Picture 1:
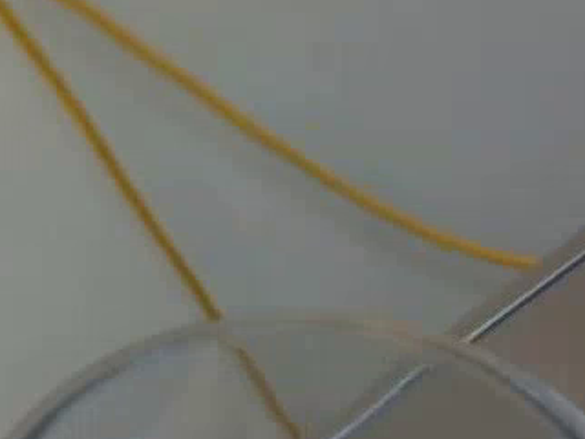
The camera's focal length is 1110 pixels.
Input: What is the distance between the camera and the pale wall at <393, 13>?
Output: 1019 mm
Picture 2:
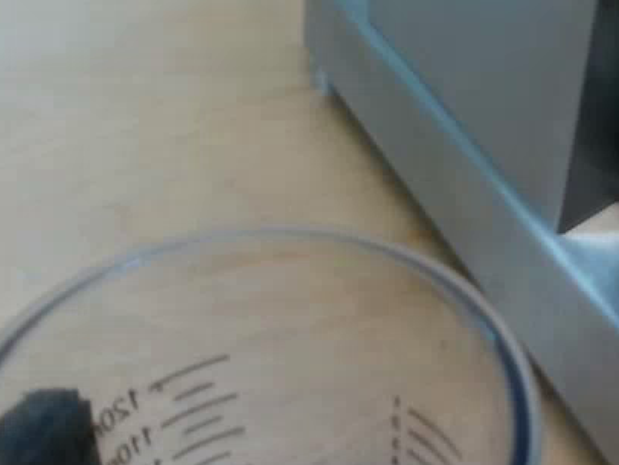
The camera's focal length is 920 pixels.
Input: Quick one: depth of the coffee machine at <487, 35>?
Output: 218 mm
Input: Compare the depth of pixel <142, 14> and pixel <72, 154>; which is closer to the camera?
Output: pixel <72, 154>
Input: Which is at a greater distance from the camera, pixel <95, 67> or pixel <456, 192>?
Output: pixel <95, 67>
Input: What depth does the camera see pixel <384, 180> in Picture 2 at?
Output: 307 mm
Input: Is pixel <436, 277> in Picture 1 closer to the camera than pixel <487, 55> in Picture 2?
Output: no
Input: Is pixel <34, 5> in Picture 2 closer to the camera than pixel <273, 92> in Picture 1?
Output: yes
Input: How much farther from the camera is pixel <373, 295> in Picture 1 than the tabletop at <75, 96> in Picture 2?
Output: 782 mm
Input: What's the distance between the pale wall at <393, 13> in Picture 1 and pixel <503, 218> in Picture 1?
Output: 252 mm
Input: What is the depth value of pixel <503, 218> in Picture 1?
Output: 1142 mm
